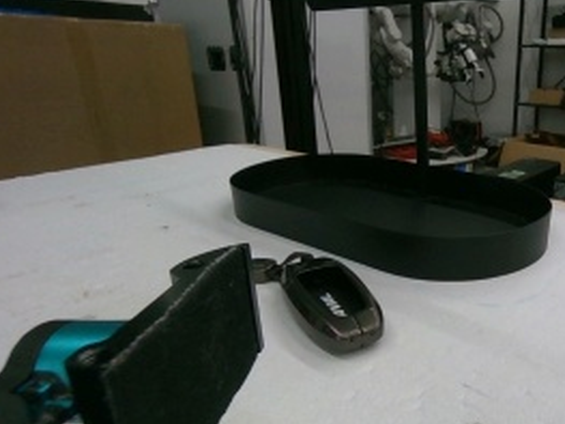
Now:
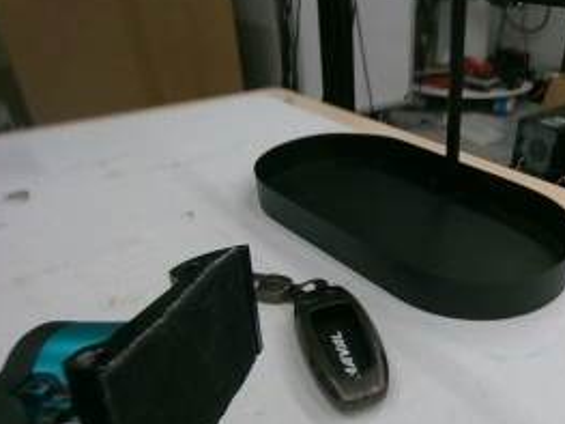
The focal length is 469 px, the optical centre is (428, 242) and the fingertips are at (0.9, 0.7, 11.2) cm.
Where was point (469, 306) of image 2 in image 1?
[455, 269]
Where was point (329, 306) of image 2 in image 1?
[317, 269]
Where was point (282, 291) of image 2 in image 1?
[265, 269]
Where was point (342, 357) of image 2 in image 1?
[333, 310]
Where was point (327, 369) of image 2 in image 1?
[319, 313]
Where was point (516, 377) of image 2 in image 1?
[510, 317]
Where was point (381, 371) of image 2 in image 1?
[375, 313]
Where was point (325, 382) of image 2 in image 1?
[318, 324]
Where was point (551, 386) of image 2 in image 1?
[544, 321]
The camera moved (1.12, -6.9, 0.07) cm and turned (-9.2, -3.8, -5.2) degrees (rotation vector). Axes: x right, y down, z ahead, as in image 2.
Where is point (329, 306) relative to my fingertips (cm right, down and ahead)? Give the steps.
Same point in image 1: (317, 269)
Lens distortion: small
With the camera's turn undone = (317, 269) rotated by (9.2, 3.8, 5.2) degrees = (350, 185)
Disparity in y = 185 - 306 = -121 px
Pixels from centre = 185 - 242 = -57 px
Depth = (focal length · move down - pixels from centre · move ahead) / disparity = (469 · (-6.9) - (-57) · 0.07) / (-121) = (-3236.1 - (-3.99)) / (-121) = -3232.11 / (-121) = 26.7 cm
Right of the camera = (x - centre x) · depth / focal length = (329 - 428) · 26.7 / 469 = -5.6 cm
Down from the camera = (y - centre y) · depth / focal length = (306 - 242) · 26.7 / 469 = 3.6 cm
Offset = (right, down, depth) - fingertips = (-5.6, 3.6, 26.7) - (0.9, 0.7, 11.2) = (-6.5, 2.9, 15.5) cm
Would the fingertips close on that exact spot? no
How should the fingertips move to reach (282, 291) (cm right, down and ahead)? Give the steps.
Same point in image 1: (265, 269)
Lens distortion: small
With the camera's turn undone = (265, 269) rotated by (9.2, 3.8, 5.2) degrees = (300, 180)
Disparity in y = 180 - 291 = -111 px
Pixels from centre = 180 - 242 = -62 px
Depth = (focal length · move down - pixels from centre · move ahead) / disparity = (469 · (-6.9) - (-62) · 0.07) / (-111) = (-3236.1 - (-4.34)) / (-111) = -3231.76 / (-111) = 29.1 cm
Right of the camera = (x - centre x) · depth / focal length = (282 - 428) · 29.1 / 469 = -9.1 cm
Down from the camera = (y - centre y) · depth / focal length = (291 - 242) · 29.1 / 469 = 3.0 cm
Offset = (right, down, depth) - fingertips = (-9.1, 3.0, 29.1) - (0.9, 0.7, 11.2) = (-10.0, 2.3, 17.9) cm
Would the fingertips close on that exact spot? no
